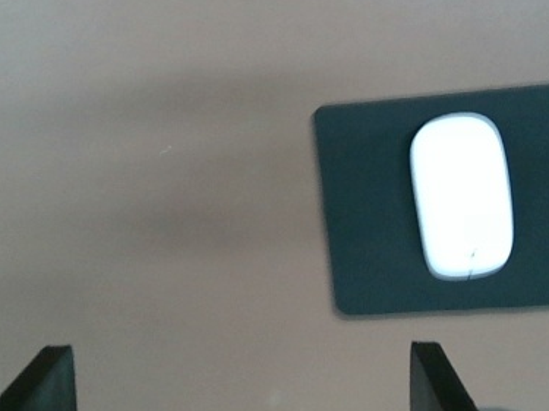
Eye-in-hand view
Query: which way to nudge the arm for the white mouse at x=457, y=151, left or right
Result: right
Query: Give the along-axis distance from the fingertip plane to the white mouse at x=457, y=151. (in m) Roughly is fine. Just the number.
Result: 0.21
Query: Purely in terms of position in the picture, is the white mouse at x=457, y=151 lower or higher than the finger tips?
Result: higher
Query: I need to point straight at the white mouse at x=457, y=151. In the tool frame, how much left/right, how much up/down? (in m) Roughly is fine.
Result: 0.12 to the right, then 0.04 up
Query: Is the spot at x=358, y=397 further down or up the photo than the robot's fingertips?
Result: down
